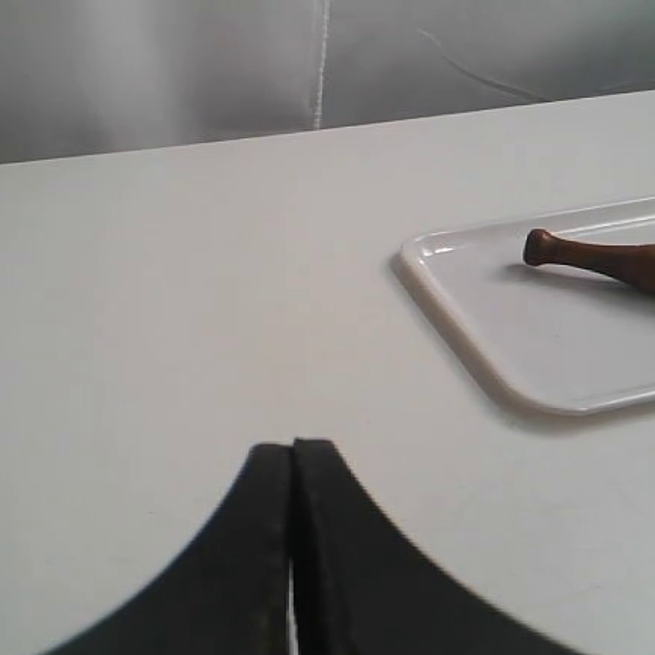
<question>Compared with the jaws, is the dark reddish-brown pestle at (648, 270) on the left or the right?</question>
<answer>right</answer>
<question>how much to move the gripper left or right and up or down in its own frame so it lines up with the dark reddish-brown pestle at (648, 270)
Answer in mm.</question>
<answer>right: 210, down: 49</answer>
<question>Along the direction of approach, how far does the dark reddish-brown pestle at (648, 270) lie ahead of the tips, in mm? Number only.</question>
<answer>318</answer>
